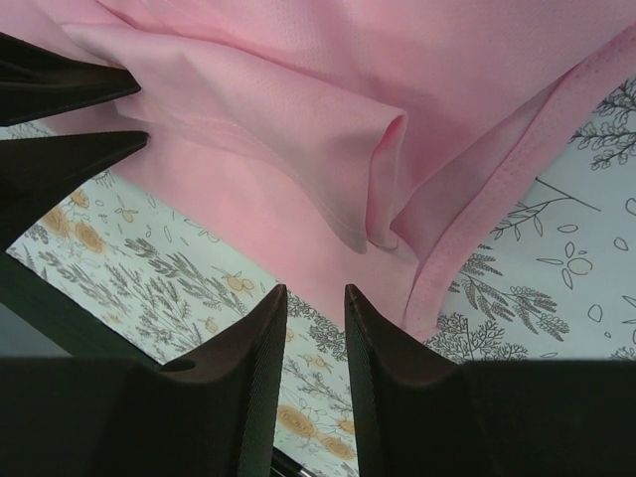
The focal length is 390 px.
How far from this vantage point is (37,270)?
38.4 cm

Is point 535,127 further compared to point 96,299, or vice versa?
point 96,299

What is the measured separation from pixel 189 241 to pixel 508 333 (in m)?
0.191

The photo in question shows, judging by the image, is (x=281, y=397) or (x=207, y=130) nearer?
(x=207, y=130)

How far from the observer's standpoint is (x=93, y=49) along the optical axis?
0.170m

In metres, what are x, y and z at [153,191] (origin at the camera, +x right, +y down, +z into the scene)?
(-0.098, -0.031, 0.232)

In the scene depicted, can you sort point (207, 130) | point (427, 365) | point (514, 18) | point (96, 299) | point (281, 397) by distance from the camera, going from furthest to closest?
point (96, 299) > point (281, 397) > point (207, 130) > point (514, 18) > point (427, 365)

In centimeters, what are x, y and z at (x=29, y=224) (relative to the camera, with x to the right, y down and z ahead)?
(-12.8, -0.8, 17.0)

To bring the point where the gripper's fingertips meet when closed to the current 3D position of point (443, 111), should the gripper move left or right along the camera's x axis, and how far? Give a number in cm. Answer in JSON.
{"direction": "right", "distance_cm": 4.5}

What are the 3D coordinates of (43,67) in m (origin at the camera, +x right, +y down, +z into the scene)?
(-0.121, -0.078, 0.170)

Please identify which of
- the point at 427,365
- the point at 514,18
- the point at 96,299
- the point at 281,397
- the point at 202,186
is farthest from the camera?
the point at 96,299

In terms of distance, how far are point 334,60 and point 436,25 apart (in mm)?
34

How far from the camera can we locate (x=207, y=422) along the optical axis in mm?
52

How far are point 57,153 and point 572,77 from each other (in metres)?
0.217

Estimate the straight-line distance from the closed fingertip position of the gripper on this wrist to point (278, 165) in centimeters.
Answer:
6.4

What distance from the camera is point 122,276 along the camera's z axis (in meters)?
0.314

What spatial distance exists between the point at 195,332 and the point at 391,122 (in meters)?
0.258

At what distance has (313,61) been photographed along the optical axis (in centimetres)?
13.2

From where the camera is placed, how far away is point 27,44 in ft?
0.564

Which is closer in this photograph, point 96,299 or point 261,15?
point 261,15

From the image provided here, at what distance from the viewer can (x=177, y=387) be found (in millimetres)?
43

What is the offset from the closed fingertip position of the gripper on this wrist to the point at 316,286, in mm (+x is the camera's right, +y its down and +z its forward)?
(0, 5, 65)

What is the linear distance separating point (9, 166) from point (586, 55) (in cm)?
22.9

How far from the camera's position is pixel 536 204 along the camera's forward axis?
0.147 meters

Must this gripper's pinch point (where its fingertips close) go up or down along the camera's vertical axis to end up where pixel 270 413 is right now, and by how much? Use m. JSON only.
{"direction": "down", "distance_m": 0.024}

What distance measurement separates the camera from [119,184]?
250 mm
